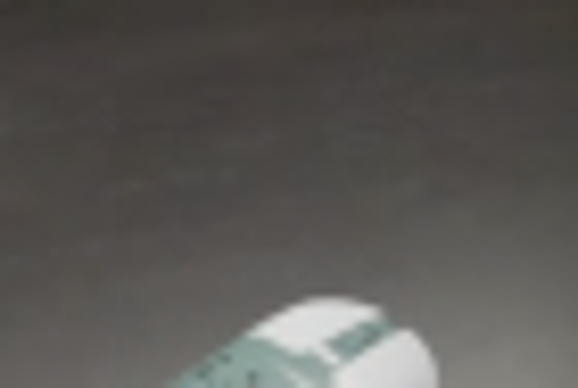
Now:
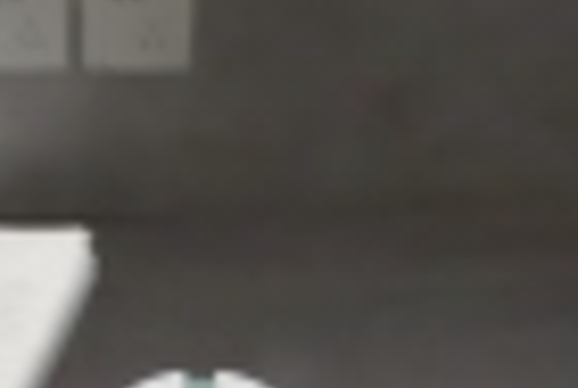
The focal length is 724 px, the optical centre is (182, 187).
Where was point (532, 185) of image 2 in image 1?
out of view
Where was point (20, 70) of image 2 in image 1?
out of view
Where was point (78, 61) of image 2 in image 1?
out of view
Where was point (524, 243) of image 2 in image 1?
out of view
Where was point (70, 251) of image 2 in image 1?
out of view
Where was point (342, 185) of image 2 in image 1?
out of view
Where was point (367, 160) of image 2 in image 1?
out of view
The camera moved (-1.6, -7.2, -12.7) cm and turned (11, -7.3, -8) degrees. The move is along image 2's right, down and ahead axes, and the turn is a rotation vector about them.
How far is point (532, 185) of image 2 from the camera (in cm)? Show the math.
Match in image 1: out of view, so can't triangulate
Depth ≈ 68.1 cm
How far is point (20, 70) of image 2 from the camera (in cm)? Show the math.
Match in image 1: out of view, so can't triangulate
Depth ≈ 59.3 cm
